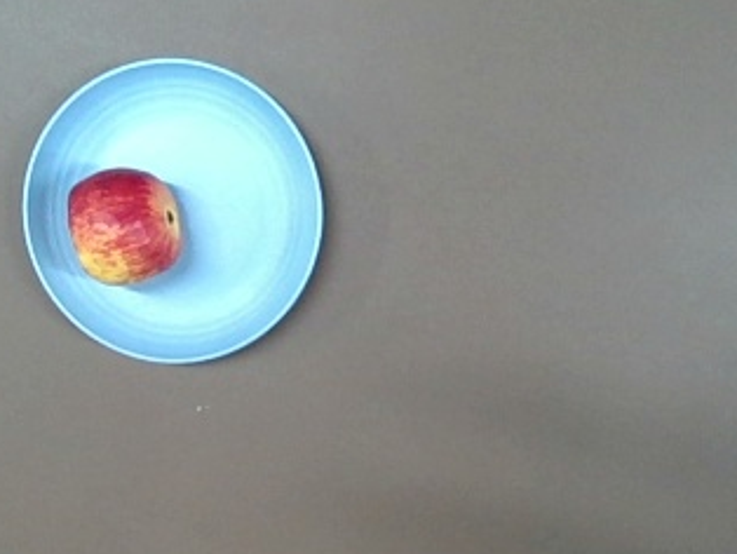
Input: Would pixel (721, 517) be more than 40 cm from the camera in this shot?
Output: Yes.
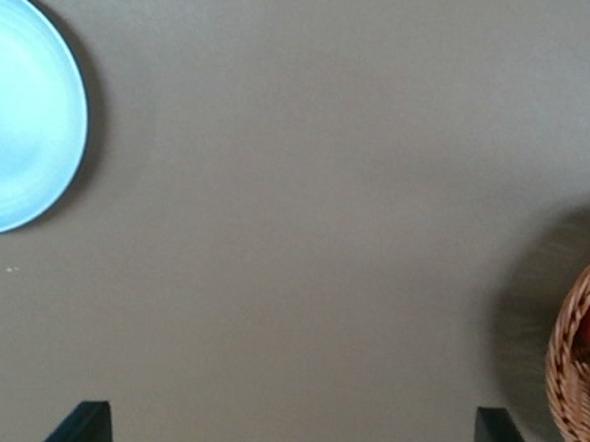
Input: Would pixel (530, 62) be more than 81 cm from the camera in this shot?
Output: No.
